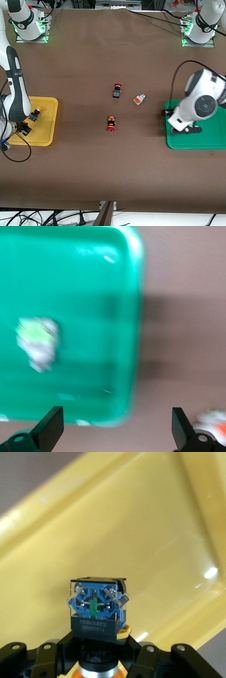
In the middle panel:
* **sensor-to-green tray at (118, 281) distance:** 0.222 m.
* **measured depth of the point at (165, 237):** 0.200 m.
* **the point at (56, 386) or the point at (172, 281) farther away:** The point at (56, 386).
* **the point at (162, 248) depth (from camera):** 0.204 m.
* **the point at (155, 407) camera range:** 0.281 m.
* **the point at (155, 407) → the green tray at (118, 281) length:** 0.194 m.
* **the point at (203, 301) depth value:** 0.219 m.
